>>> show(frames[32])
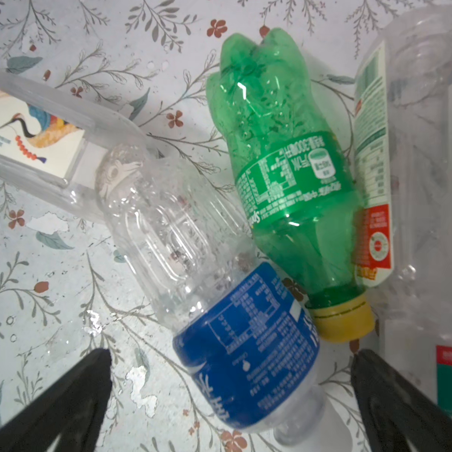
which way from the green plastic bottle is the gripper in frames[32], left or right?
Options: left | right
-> left
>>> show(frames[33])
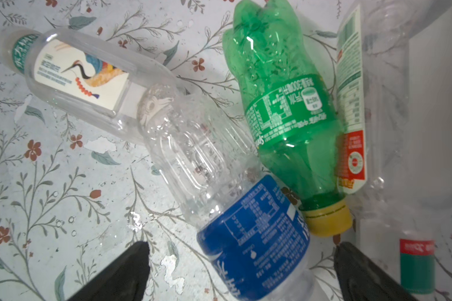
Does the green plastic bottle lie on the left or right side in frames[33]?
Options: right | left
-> right
